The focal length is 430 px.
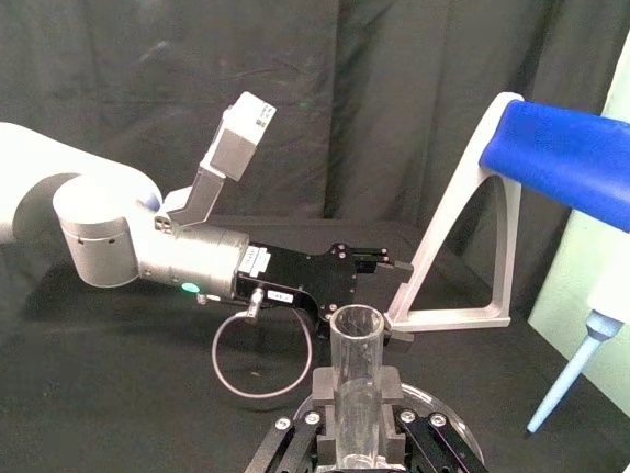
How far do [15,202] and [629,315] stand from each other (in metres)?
0.442

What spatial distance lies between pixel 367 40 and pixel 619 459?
2.181 ft

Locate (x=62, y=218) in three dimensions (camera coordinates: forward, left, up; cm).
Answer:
(33.1, 19.3, 1.3)

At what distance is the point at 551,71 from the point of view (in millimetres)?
760

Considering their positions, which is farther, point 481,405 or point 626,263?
point 481,405

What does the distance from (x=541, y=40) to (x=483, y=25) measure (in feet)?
0.363

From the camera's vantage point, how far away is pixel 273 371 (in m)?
0.423

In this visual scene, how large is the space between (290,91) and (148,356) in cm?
49.9

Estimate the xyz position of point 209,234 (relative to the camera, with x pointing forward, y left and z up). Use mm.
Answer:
(357, 87, 2)

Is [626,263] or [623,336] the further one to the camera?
[623,336]

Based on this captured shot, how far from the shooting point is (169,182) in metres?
0.796

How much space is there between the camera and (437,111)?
31.09 inches

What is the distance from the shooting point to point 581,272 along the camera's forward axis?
0.853 meters

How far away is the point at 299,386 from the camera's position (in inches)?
16.06

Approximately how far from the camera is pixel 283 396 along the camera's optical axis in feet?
1.294

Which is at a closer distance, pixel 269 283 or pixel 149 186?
pixel 269 283

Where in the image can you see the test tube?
(357,376)

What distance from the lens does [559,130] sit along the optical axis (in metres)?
0.355
